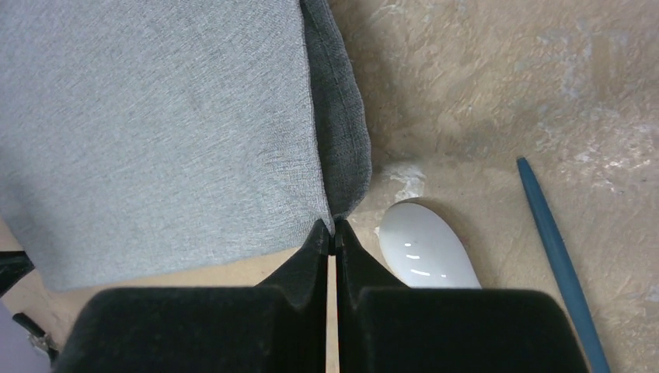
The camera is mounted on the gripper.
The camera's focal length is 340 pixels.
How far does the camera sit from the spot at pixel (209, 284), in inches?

11 inches

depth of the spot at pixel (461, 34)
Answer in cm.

13 centimeters

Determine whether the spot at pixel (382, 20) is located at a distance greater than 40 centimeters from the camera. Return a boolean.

false

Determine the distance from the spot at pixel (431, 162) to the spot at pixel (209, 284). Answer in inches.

9 inches

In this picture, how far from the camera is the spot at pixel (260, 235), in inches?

8 inches

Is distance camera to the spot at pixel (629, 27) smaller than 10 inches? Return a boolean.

true

